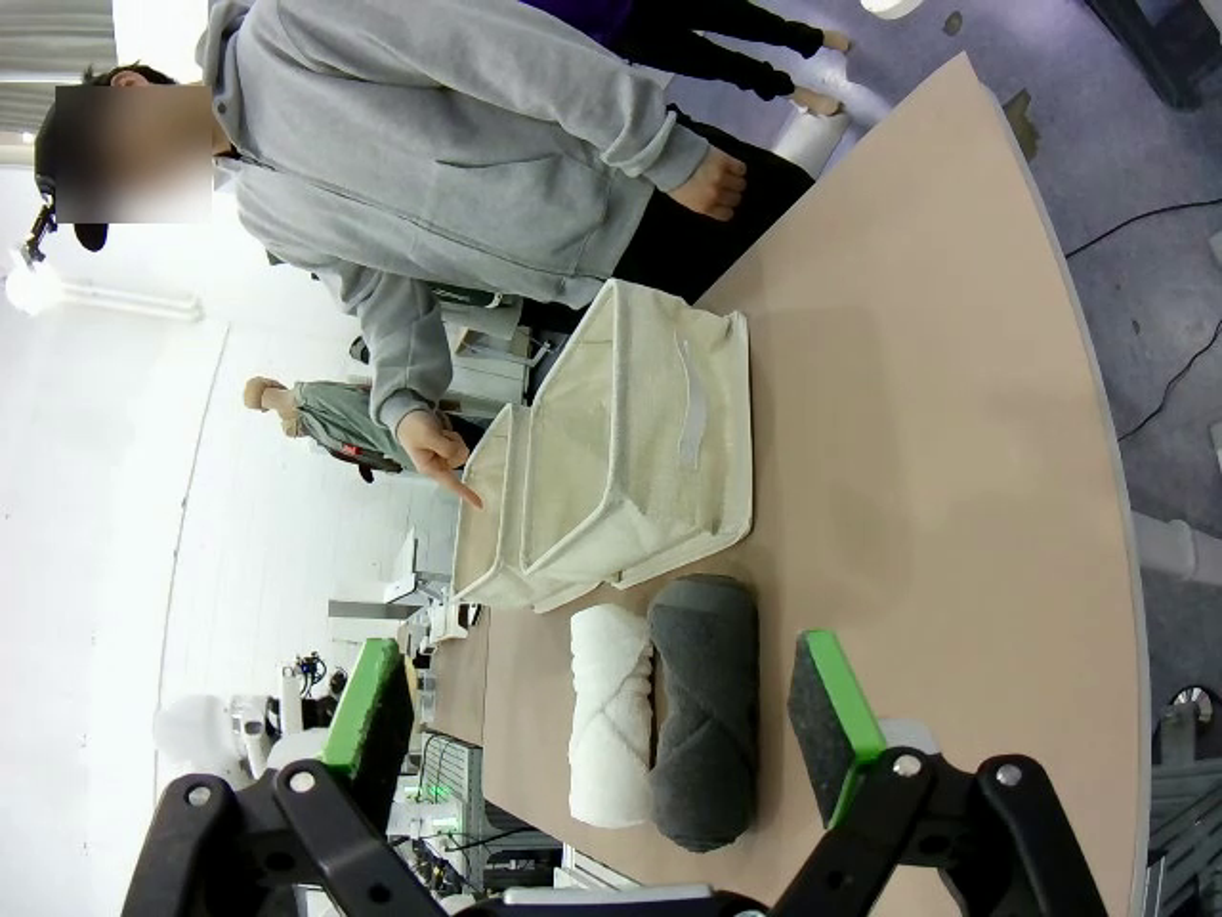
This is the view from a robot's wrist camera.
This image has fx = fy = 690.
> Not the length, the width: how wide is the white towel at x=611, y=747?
Something like 7.5 centimetres.
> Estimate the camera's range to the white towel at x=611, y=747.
It's roughly 60.6 centimetres from the lens.
